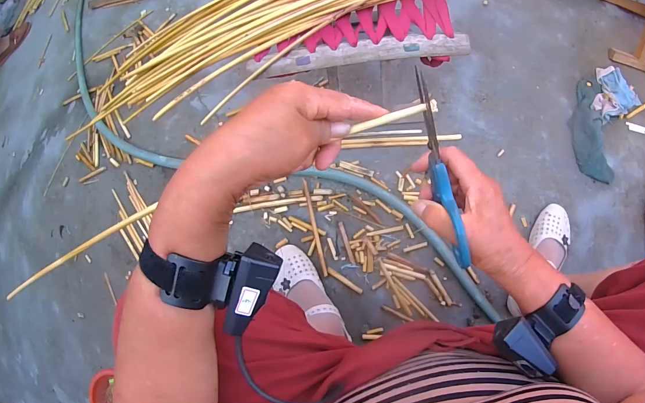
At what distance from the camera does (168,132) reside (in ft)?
2.568

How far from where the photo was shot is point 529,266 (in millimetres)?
272

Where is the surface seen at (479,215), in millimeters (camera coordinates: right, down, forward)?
(128, 10, 275)

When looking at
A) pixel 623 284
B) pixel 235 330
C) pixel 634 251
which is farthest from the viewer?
pixel 634 251

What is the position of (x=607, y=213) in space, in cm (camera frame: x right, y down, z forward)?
(64.3, 0.9, 63.2)

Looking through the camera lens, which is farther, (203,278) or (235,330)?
(235,330)

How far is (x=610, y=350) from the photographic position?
0.225 metres

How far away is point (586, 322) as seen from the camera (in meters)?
0.245

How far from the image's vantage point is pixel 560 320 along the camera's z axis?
0.252 metres

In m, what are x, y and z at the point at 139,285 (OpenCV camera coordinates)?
(-0.133, 0.053, 0.226)

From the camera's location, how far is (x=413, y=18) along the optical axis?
418mm

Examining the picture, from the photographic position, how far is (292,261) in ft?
2.208

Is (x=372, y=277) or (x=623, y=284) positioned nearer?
(x=623, y=284)

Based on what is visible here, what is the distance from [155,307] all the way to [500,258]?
272mm

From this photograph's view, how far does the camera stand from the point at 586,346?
23.7cm

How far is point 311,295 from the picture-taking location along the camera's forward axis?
2.149ft

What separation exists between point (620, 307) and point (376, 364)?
295mm

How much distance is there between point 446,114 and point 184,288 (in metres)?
0.618

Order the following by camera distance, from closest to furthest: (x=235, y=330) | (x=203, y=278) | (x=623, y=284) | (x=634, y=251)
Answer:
1. (x=203, y=278)
2. (x=235, y=330)
3. (x=623, y=284)
4. (x=634, y=251)

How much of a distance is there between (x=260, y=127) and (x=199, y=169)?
0.153 feet

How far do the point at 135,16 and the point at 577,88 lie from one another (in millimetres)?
1188

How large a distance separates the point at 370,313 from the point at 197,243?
0.518 metres
